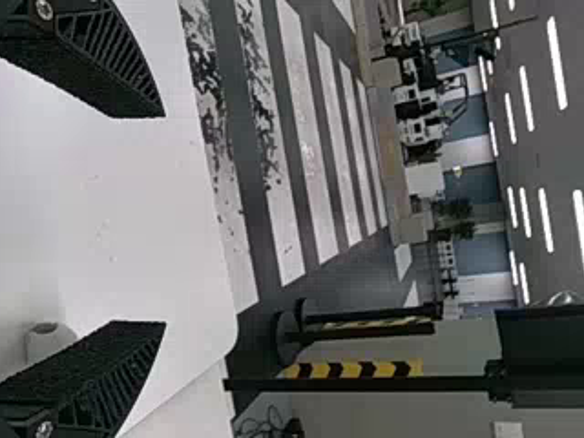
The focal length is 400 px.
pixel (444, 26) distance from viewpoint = 1231.6 centimeters
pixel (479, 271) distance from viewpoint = 1320.4 centimeters
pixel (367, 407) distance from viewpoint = 217.5 centimeters
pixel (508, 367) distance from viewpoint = 127.0 centimeters
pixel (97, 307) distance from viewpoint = 40.9 centimeters
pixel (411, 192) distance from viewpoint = 848.2 centimeters
